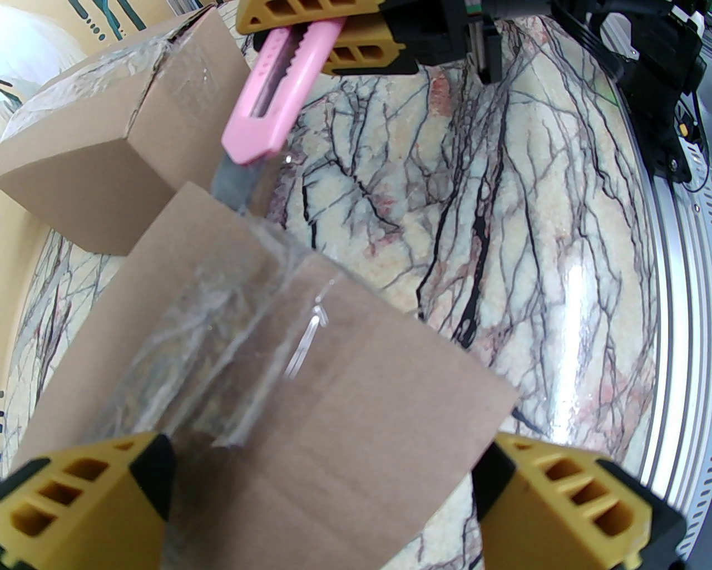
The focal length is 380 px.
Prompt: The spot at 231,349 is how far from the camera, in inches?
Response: Roughly 3.9 in.

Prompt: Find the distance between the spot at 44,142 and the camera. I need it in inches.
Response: Estimated at 7.2 in.

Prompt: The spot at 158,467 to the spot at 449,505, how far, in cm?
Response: About 20.3 cm.

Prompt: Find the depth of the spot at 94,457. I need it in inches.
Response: Close to 2.7 in.

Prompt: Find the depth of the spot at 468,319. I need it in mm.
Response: The camera is 243 mm from the spot at 468,319.

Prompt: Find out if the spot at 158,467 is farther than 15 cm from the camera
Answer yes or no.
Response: no

